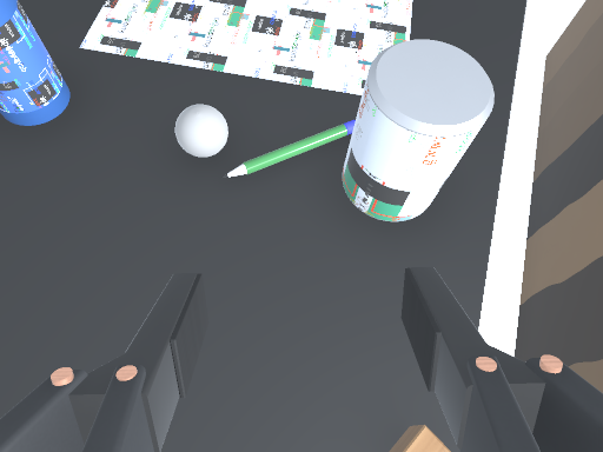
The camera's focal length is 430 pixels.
1. The point at [1, 52] and the can, which one is more close to the robot fingers?
can
2. Where is the pen relative to my fingertips, in my own frame in centimeters? Round it. Number only. Positive means left and down and forward.
[1, 0, 21]
3. Measure the sideways offset of the ball from the jaws. (Unit: centimeters) Round it. Number only. Use signs: + is left.
7
